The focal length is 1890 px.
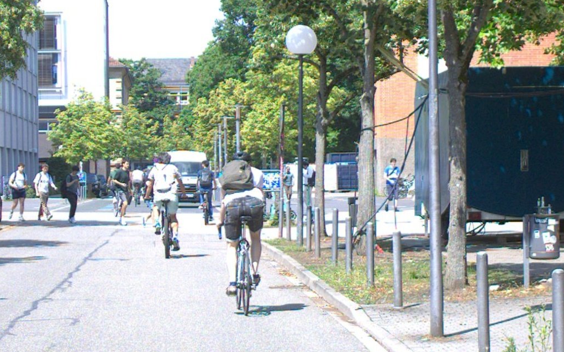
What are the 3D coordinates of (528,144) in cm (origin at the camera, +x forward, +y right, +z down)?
(3233, 417, -53)

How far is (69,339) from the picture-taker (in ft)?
55.4

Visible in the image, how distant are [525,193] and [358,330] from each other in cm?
1502

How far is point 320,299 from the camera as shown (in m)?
22.2

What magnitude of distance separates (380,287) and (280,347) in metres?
5.86

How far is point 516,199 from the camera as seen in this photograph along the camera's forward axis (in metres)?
32.2

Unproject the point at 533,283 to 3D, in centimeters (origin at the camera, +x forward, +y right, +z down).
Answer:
(2157, 284, 122)

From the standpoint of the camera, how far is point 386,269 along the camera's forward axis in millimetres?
25439

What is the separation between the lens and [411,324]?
17909mm

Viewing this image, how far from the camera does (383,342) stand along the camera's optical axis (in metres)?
16.6

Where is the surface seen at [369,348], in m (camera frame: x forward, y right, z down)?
(15.94, 0.73, 1.44)

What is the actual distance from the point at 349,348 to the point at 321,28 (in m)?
17.9

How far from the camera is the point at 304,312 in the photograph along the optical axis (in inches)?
790

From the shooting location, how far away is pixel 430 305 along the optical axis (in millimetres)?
19320

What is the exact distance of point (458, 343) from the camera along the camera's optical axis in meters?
16.0

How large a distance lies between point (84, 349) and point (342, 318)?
4.06 m

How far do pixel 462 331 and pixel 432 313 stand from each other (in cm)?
188
